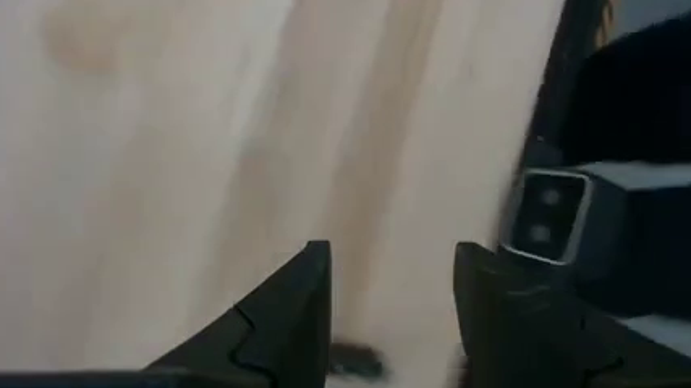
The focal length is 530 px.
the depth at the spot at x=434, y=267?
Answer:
It's about 27.7 cm away.
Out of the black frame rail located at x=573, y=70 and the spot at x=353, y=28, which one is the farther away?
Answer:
The black frame rail located at x=573, y=70 lies farther out.
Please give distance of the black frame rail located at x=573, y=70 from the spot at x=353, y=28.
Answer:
Roughly 13.3 cm in a straight line.
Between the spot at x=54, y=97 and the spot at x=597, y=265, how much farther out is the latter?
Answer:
Roughly 3.9 cm.
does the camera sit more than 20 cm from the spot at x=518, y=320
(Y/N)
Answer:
N
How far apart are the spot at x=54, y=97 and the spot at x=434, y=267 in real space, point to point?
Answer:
That's roughly 19.6 cm.
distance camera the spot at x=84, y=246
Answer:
Maybe 22.3 cm.
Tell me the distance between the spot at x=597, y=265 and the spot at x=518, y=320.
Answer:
About 20.7 cm, straight-line.
